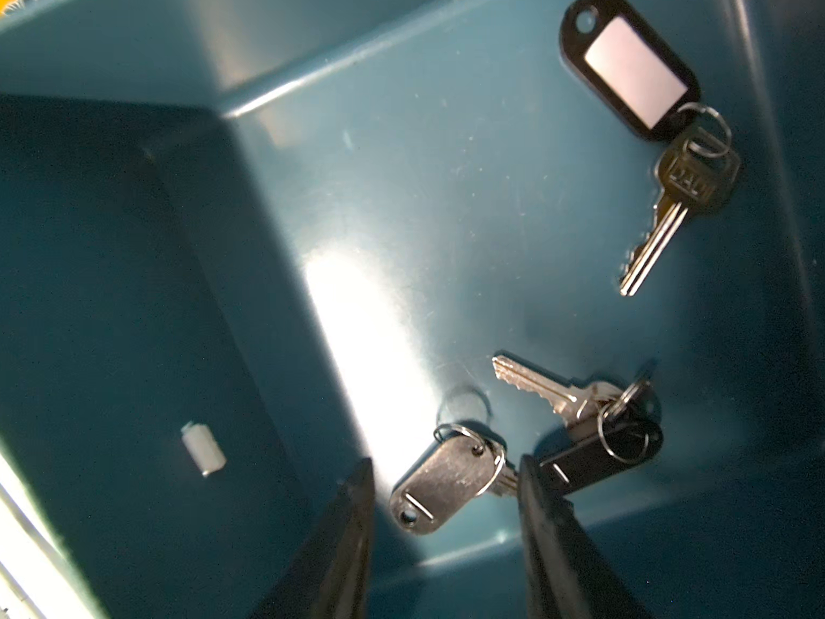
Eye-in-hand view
[request] Say someone nudges the white-labelled key at (697, 179) straight toward the middle of the picture. Would it slide right or left?
[reply] Left.
[request] To move the white-labelled key at (697, 179) onto the spot of the black-tagged key at (439, 485) by the shortest path, which way does it go in the image, left or right?
[reply] Left.
[request] If the photo is trimmed a little at a time from the top, which of the silver key at (536, 384) or the white-labelled key at (697, 179) gets cut off first?
[reply] The white-labelled key.
[request] If rows were numbered upward starting from the bottom edge, which of the black-tagged key at (439, 485) or the white-labelled key at (697, 179) would be in a lower-numbered row?
[reply] The black-tagged key.
